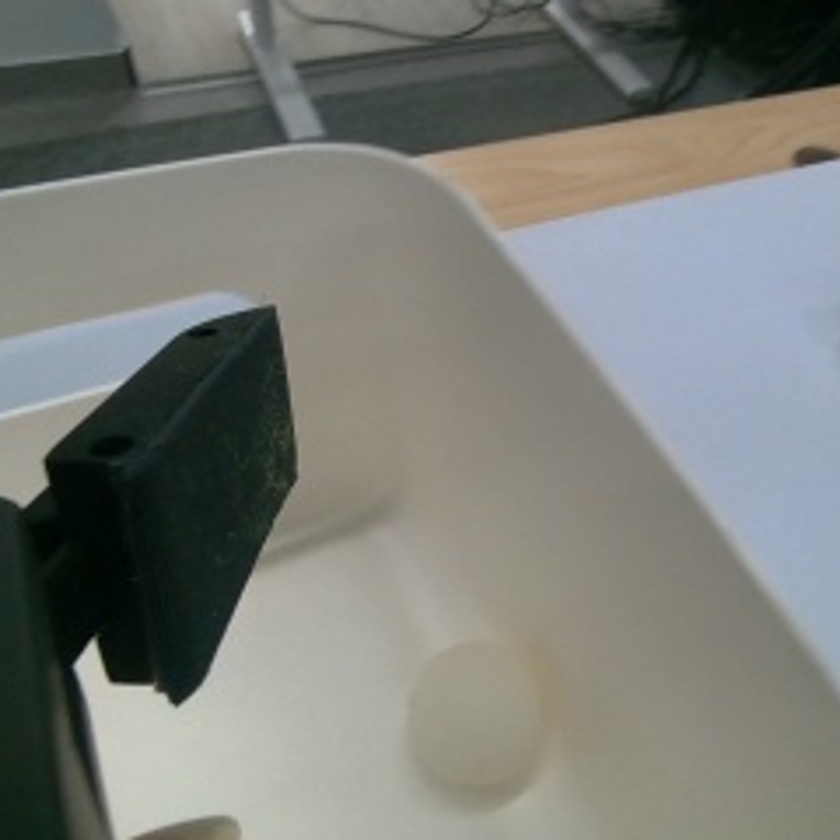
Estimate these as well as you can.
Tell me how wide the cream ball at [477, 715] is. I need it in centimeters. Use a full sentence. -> A gripper closing on the cream ball at [477, 715] needs an opening of about 4.4 cm.
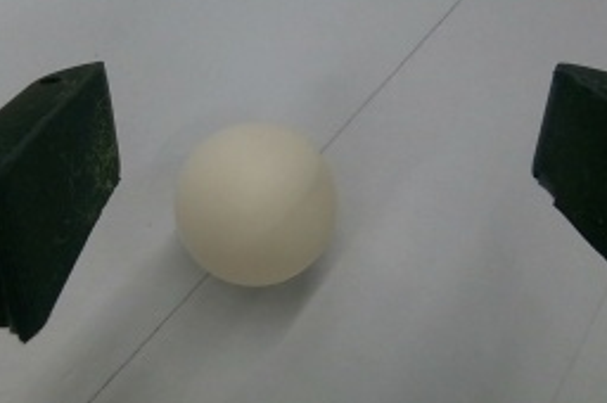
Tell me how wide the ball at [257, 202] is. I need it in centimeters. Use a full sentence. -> A gripper closing on the ball at [257, 202] needs an opening of about 3.7 cm.
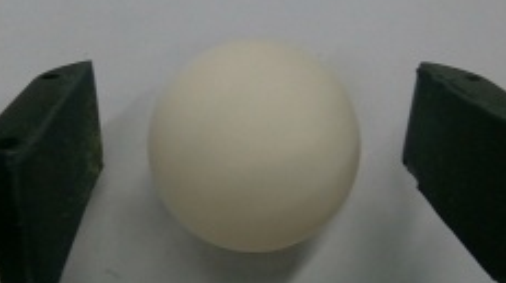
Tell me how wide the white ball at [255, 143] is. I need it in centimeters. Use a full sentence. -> A gripper closing on the white ball at [255, 143] needs an opening of about 3.8 cm.
